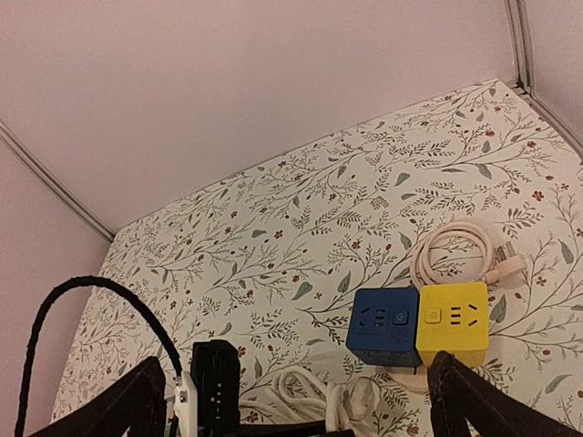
1. For a person standing where the camera is and facing the same way, which hand, left or right, is farther from the plug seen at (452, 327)?
left
2. If only the left half of the picture were kept, would the plug be cropped out?
yes
